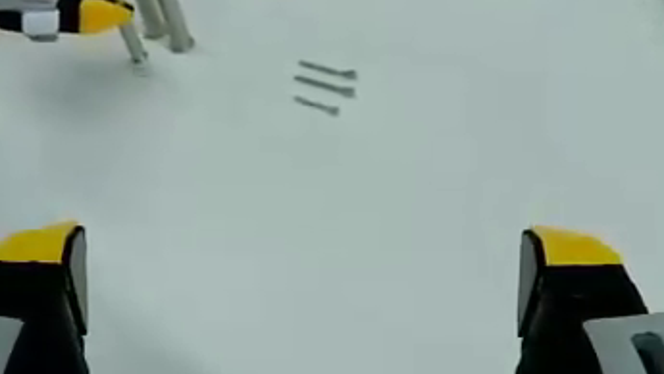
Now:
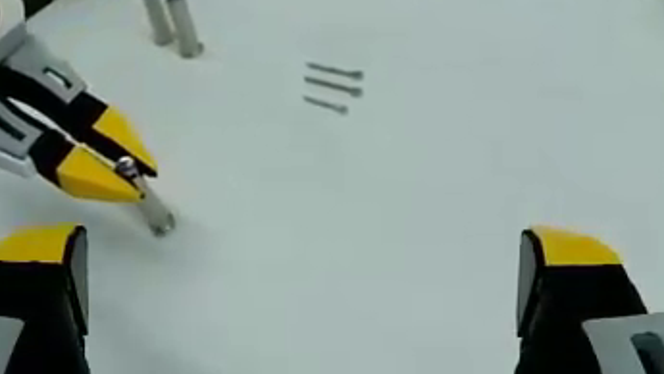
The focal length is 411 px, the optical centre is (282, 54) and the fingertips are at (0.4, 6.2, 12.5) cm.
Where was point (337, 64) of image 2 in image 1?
[330, 63]
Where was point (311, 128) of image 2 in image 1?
[303, 128]
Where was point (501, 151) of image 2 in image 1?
[496, 156]
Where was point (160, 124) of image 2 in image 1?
[151, 121]
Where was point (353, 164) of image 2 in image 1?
[344, 167]
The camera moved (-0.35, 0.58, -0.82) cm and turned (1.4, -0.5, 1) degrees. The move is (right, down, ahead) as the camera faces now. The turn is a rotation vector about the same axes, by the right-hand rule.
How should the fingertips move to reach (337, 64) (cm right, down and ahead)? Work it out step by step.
Same point in image 1: (330, 63)
Lens distortion: small
With the camera's turn undone = (330, 63) rotated by (-1.4, 0.5, -1) degrees = (334, 72)
Shift in y = 72 - 64 = 8 px, too small to triangulate
Depth: about 36.5 cm
Right of the camera = (x - centre x) * depth / focal length = (337 - 282) * 36.5 / 411 = 4.9 cm
Down from the camera = (y - centre y) * depth / focal length = (64 - 54) * 36.5 / 411 = 0.9 cm
From the fingertips = (right, down, depth) - fingertips = (4.9, 0.9, 36.5) - (0.4, 6.2, 12.5) = (4.5, -5.3, 24.0) cm
If I closed now, would that point be between the fingertips? no
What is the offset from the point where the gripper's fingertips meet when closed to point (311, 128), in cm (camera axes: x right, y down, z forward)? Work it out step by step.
Same point in image 1: (303, 128)
Lens distortion: small
With the camera's turn undone = (303, 128) rotated by (-1.4, 0.5, -1) degrees = (308, 138)
Shift in y = 138 - 128 = 10 px
Pixels from centre = 138 - 54 = 84 px
Depth = (focal length * move down - pixels from centre * move ahead) / shift = (411 * 0.58 - 84 * (-0.82)) / 10 = (238.38 - (-68.88)) / 10 = 307.26 / 10 = 30.7 cm
Right of the camera = (x - centre x) * depth / focal length = (311 - 282) * 30.7 / 411 = 2.2 cm
Down from the camera = (y - centre y) * depth / focal length = (128 - 54) * 30.7 / 411 = 5.5 cm
From the fingertips = (right, down, depth) - fingertips = (2.2, 5.5, 30.7) - (0.4, 6.2, 12.5) = (1.8, -0.7, 18.2) cm
If I closed now, would that point be between the fingertips? no
